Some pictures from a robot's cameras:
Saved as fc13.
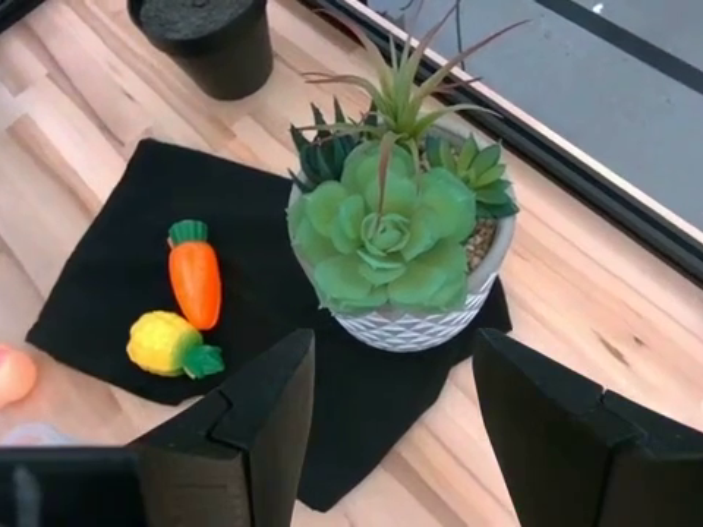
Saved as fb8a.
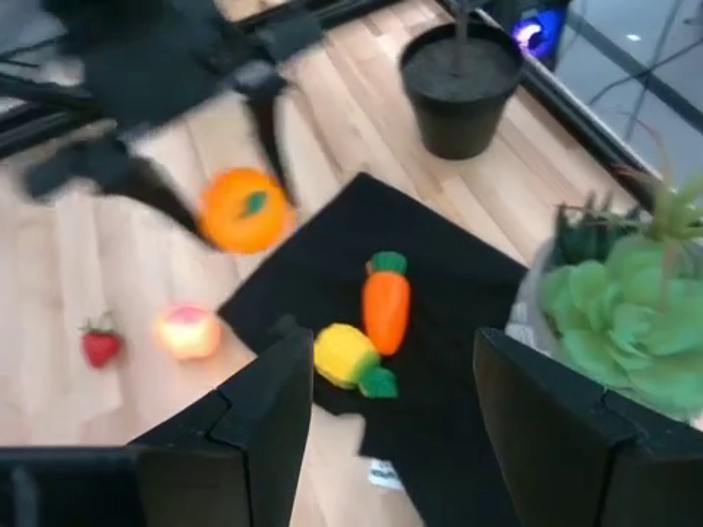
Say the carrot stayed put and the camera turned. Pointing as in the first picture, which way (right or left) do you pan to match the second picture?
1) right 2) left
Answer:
2
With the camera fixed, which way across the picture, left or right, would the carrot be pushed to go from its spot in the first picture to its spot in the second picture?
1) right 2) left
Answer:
1
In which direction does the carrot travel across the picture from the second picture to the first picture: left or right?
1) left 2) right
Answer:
1
